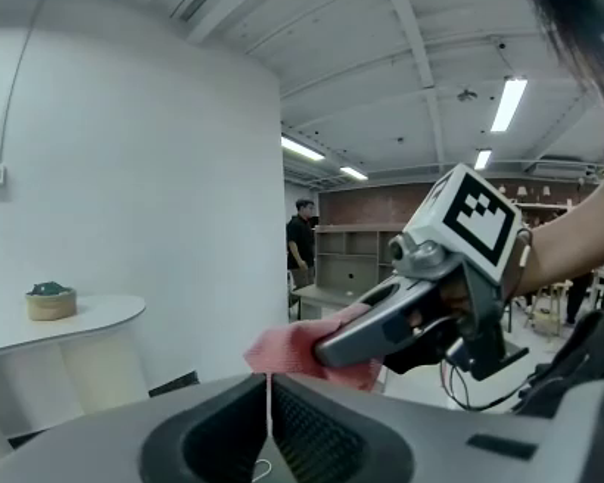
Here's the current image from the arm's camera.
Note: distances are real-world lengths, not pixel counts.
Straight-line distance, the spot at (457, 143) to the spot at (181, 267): 4.64m.
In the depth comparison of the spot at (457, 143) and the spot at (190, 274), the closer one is the spot at (190, 274).
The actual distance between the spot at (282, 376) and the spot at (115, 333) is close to 0.81m.
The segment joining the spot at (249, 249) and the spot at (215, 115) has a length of 1.04m.
